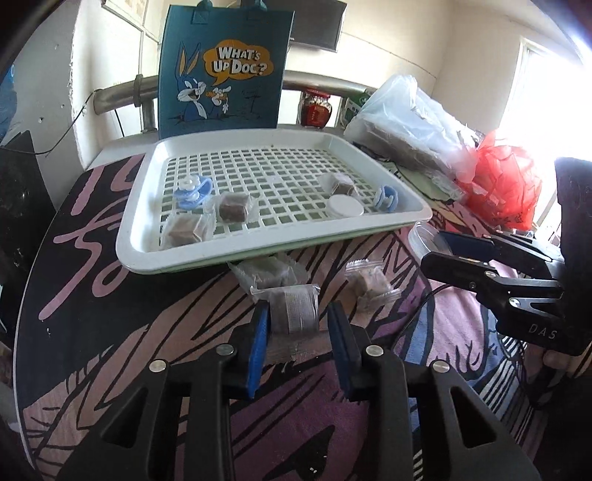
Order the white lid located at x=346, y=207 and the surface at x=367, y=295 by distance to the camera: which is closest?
the surface at x=367, y=295
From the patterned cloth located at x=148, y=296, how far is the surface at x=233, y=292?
about 6.8 cm
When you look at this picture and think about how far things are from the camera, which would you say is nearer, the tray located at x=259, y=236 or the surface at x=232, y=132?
the tray located at x=259, y=236
